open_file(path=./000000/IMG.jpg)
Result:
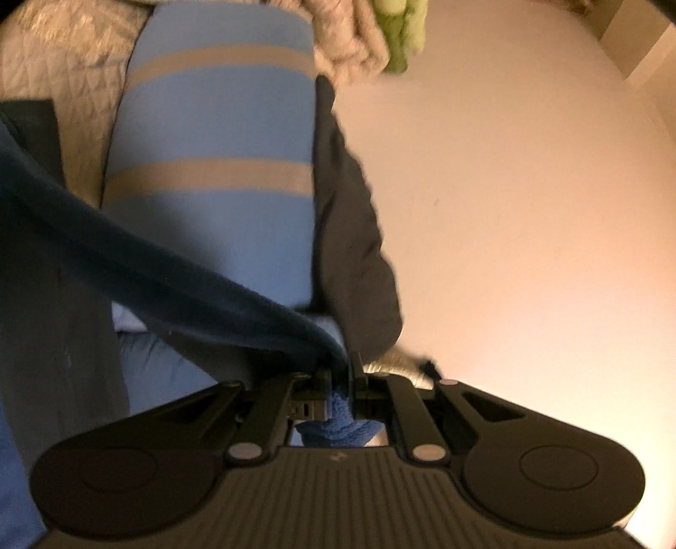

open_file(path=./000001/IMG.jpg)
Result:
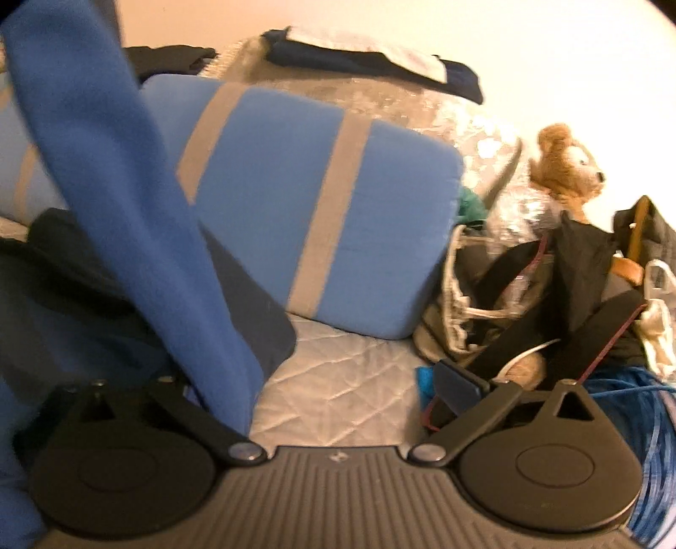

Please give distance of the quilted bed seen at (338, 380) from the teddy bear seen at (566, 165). Approximately 67.3 centimetres.
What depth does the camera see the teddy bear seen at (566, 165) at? About 53.7 centimetres.
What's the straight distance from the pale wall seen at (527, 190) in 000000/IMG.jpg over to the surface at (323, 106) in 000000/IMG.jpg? Roughly 55.1 centimetres.
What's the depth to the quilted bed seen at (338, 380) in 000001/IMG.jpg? About 35.5 centimetres from the camera.
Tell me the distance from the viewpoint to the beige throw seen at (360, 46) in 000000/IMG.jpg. About 58.7 centimetres.
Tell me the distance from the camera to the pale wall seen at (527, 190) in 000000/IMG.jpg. About 65.7 centimetres from the camera.
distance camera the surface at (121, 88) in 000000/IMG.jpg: 35.2 centimetres.
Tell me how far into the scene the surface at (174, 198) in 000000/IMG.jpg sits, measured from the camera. It's about 33.4 centimetres away.
